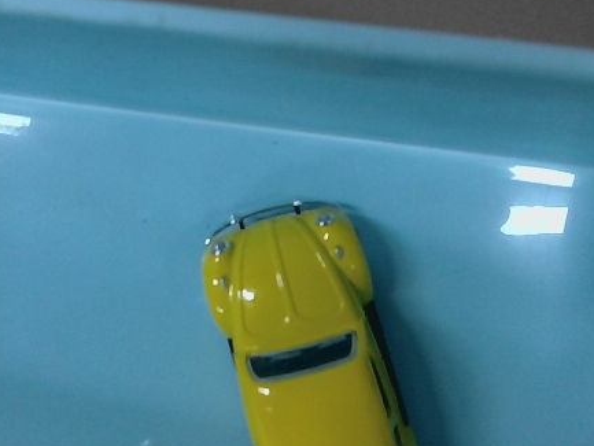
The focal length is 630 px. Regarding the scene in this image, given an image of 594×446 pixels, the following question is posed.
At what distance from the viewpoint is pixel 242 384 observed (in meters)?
0.178

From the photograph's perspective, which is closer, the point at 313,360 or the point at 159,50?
the point at 159,50

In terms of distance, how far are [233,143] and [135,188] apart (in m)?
0.035

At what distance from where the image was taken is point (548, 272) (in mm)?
202

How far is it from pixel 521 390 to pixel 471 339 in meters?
0.022

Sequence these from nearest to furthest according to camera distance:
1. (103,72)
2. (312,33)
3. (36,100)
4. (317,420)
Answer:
(312,33) < (103,72) < (317,420) < (36,100)

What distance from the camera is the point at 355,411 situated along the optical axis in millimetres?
173

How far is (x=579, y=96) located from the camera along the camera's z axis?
12.1 centimetres

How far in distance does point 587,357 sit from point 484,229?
0.050m

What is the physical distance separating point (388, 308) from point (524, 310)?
4.2 cm

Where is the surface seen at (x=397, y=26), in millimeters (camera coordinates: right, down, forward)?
(31, -61, 196)

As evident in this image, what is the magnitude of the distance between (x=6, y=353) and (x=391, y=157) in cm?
14.1

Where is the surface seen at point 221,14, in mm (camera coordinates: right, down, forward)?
(-13, -36, 108)

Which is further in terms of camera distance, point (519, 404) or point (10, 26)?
point (519, 404)

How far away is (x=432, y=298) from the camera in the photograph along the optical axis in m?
0.203

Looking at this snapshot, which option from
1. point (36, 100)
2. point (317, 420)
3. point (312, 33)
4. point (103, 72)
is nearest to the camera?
point (312, 33)

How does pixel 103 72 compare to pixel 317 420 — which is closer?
pixel 103 72

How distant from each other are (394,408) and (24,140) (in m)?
0.141

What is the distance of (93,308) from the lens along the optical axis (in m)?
0.203

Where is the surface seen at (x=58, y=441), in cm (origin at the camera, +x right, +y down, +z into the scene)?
(-7.9, 7.2, 20.7)

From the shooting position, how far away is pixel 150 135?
0.651 feet

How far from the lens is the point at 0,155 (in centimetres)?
19.9

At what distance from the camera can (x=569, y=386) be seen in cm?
20.5
